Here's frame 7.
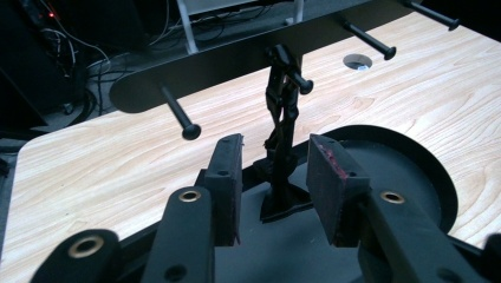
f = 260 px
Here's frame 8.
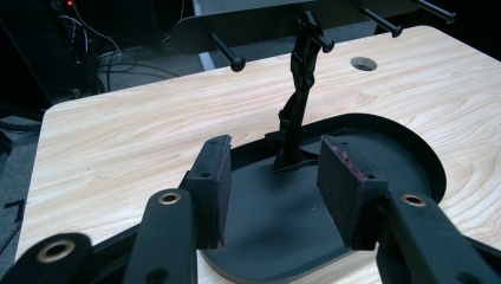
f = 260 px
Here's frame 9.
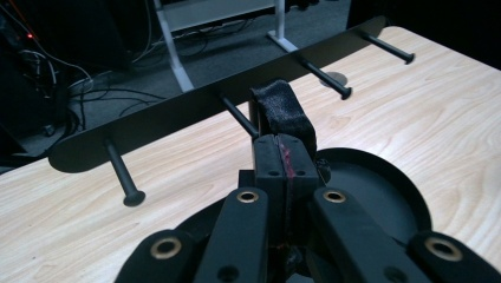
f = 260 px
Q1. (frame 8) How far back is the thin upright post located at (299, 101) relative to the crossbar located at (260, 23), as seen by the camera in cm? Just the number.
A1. 5.2

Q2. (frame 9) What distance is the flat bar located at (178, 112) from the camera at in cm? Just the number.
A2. 14.3

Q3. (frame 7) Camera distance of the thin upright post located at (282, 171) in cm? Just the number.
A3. 20.9

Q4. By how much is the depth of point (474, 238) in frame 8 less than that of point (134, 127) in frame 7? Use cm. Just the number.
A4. 11.0

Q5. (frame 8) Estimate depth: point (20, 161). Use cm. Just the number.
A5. 105.0

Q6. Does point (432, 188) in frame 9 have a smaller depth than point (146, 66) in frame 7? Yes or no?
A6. yes

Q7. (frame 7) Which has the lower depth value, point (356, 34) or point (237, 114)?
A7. point (356, 34)

